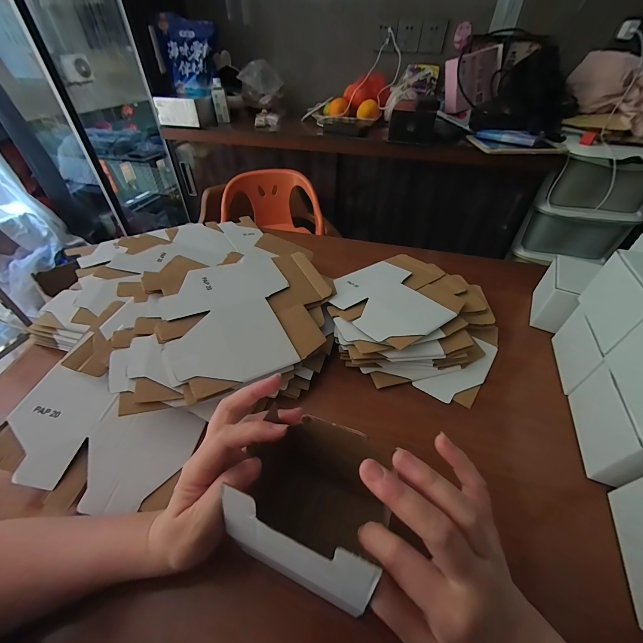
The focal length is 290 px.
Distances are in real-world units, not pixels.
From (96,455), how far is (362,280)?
0.441 m

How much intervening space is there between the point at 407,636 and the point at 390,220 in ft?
4.063

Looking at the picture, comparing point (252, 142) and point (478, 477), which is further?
point (252, 142)

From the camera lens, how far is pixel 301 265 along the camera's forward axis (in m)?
0.506

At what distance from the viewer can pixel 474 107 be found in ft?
3.383

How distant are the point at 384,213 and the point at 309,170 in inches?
13.90

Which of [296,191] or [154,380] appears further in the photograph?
[296,191]

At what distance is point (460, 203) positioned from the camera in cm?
106.6

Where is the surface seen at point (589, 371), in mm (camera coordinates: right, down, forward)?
(342, 64, 375)

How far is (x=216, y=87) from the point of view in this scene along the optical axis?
106.8 cm

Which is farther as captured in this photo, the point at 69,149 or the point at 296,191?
the point at 69,149

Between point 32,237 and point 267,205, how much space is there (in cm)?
144.5

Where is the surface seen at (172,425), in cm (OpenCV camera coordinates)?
(-18.2, 12.7, 35.9)

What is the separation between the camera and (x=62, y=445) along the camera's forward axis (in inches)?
12.68

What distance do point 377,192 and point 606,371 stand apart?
1028 mm

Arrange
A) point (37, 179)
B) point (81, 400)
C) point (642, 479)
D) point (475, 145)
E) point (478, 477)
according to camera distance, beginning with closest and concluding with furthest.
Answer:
point (478, 477)
point (642, 479)
point (81, 400)
point (475, 145)
point (37, 179)

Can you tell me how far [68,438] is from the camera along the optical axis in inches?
12.91

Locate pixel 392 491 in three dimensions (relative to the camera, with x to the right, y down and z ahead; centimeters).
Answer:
(4.3, 10.3, 17.8)

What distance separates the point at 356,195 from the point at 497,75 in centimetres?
60.0

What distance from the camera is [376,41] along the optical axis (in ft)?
3.517

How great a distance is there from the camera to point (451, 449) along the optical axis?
8.41 inches

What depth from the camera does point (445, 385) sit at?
416mm

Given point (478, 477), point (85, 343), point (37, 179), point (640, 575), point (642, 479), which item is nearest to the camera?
point (478, 477)
